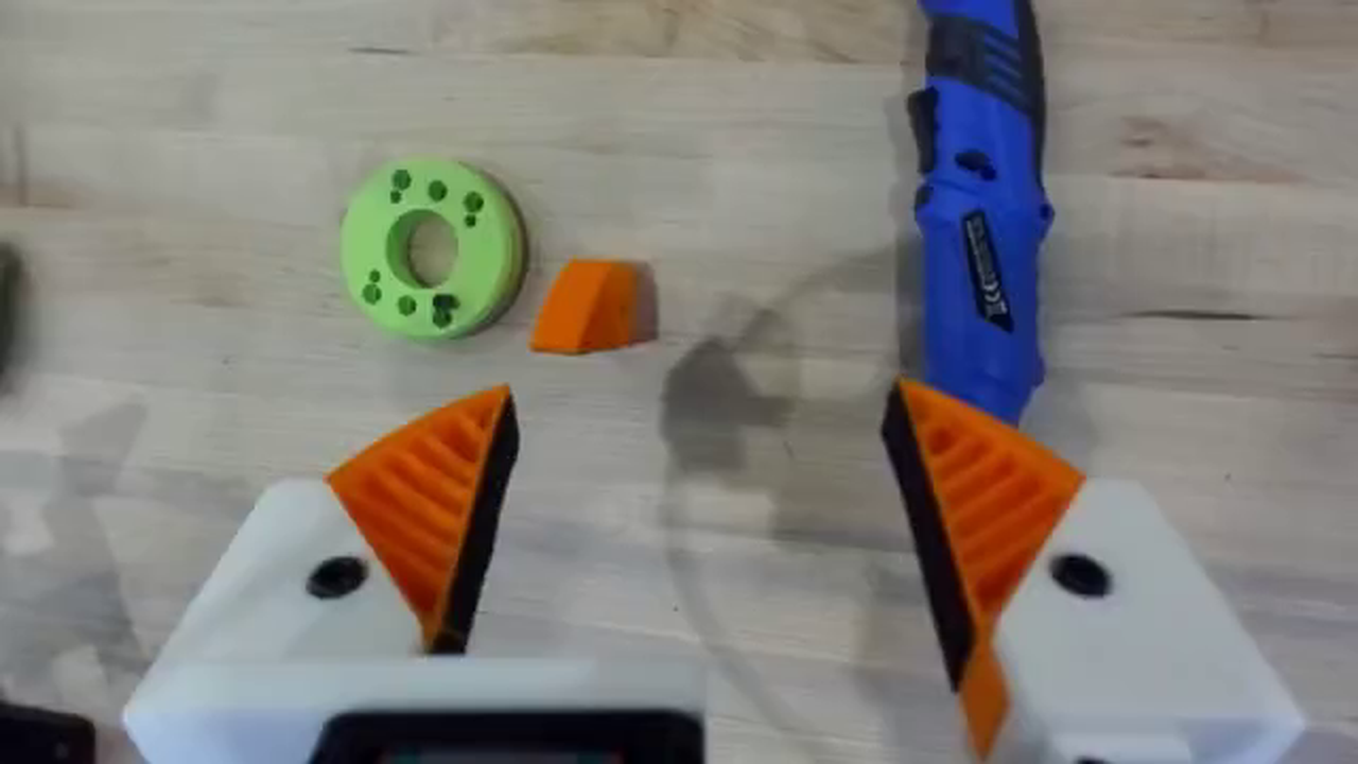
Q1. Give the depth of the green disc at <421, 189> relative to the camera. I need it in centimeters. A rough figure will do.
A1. Approx. 37 cm

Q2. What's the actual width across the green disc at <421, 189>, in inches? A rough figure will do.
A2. Approx. 3 in

